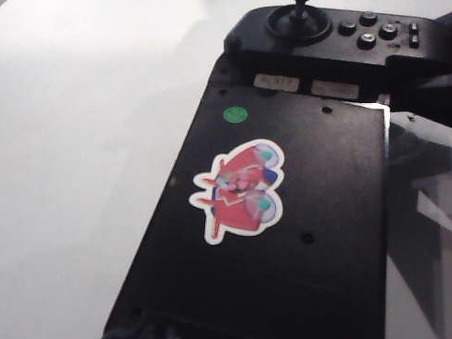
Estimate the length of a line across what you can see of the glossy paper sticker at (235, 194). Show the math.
Real size ≈ 3.4 cm
Endpoints: (202, 209), (282, 175)
Apparent size = sqrt((282 - 202)^2 + (209 - 175)^2) = 87 px
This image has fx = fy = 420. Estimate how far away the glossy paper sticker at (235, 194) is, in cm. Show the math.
Distance from the camera = focal length * real size / apparent size = 420 * 3.4 / 87 = 16.4 cm
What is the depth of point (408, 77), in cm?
18.6
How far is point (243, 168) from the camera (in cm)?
16.4
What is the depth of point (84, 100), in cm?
22.0
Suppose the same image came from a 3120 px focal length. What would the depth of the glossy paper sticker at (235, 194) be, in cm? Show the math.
Distance from the camera = focal length * real size / apparent size = 3120 * 3.4 / 87 = 121.9 cm
